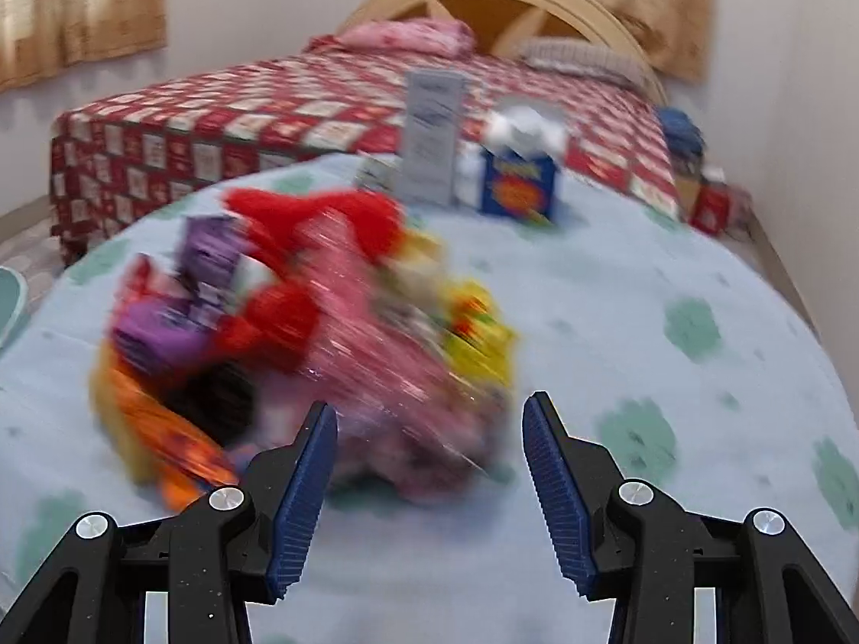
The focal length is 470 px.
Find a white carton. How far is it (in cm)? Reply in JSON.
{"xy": [435, 148], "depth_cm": 42.1}
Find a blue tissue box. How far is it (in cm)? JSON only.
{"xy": [520, 182], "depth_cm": 41.7}
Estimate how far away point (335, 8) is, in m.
2.591
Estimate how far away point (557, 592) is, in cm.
14.4
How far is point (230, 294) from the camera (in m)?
0.193
